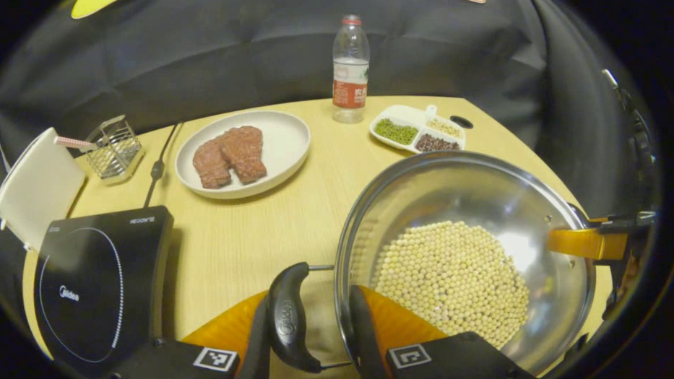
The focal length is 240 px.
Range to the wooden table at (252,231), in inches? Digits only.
9.2
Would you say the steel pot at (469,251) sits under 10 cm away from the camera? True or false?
False
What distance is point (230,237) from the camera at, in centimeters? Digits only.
22.4
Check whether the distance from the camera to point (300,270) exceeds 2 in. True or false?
True
